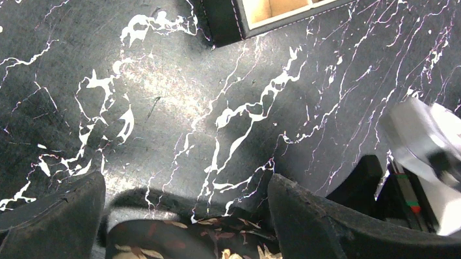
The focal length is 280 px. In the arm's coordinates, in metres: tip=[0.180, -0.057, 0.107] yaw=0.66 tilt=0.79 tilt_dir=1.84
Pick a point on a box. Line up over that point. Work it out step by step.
Box: at (247, 12)
Where the gripper would land: (146, 150)
Offset right in the image ≈ 0.062 m
Offset up in the image ≈ 0.103 m
Image right, in the arm's axes = (cos(yaw), sin(yaw)) = (cos(0.66), sin(0.66)) = (0.790, 0.613)
Image up, in the arm's axes = (-sin(yaw), cos(yaw)) = (-0.613, 0.790)
Move = offset right * image right + offset up * image up = 0.062 * (0.790, 0.613) + 0.103 * (-0.613, 0.790) = (-0.014, 0.119) m
New position = tip + move = (0.180, -0.057) + (-0.014, 0.119) = (0.166, 0.062) m
Distance to move = sqrt((-0.014)^2 + 0.119^2) = 0.120 m
Lined up before the move (within 0.02 m)? 0.120 >= 0.02, so no
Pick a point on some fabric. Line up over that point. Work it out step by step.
Fabric: at (220, 243)
Where the gripper would land: (146, 150)
Offset right in the image ≈ 0.062 m
Offset up in the image ≈ -0.086 m
Image right, in the arm's axes = (cos(yaw), sin(yaw)) = (cos(0.66), sin(0.66)) = (0.790, 0.613)
Image up, in the arm's axes = (-sin(yaw), cos(yaw)) = (-0.613, 0.790)
Move = offset right * image right + offset up * image up = 0.062 * (0.790, 0.613) + (-0.086) * (-0.613, 0.790) = (0.102, -0.030) m
New position = tip + move = (0.180, -0.057) + (0.102, -0.030) = (0.282, -0.087) m
Distance to move = sqrt(0.102^2 + (-0.030)^2) = 0.106 m
Lined up before the move (within 0.02 m)? 0.106 >= 0.02, so no
